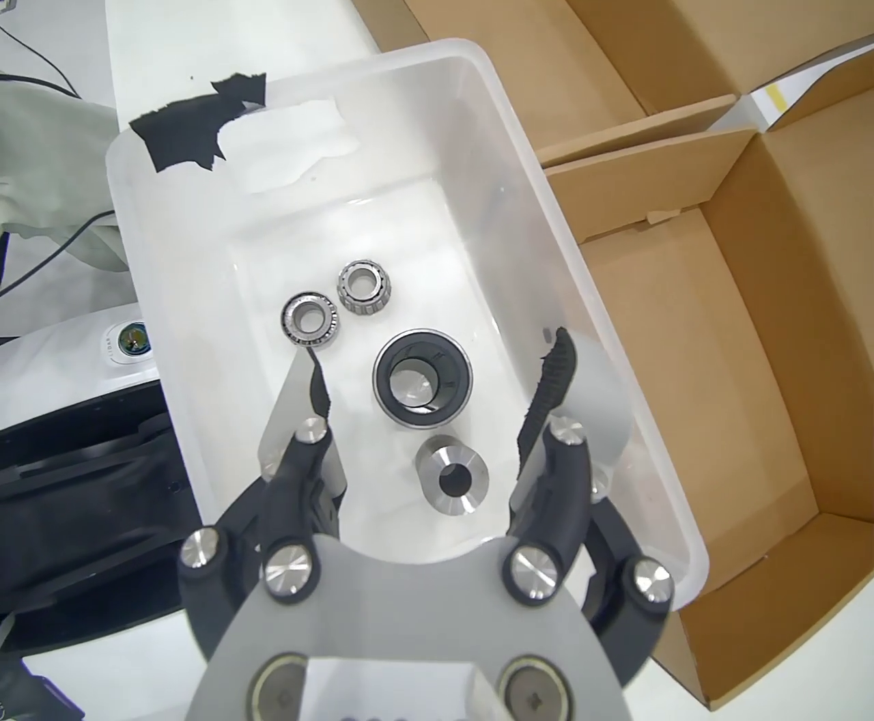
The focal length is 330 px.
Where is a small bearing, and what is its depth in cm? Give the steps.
Location: (312, 319)
Edge pixels: (282, 312), (337, 325)
Apparent size = sqrt((337 - 282)**2 + (325 - 312)**2) = 57 px
Real size ~ 3.7 cm
Distance from the camera = focal length * real size / apparent size = 330 * 3.7 / 57 = 21.4 cm
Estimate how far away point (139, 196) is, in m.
0.15
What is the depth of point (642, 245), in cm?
25.7
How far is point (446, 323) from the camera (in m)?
0.24
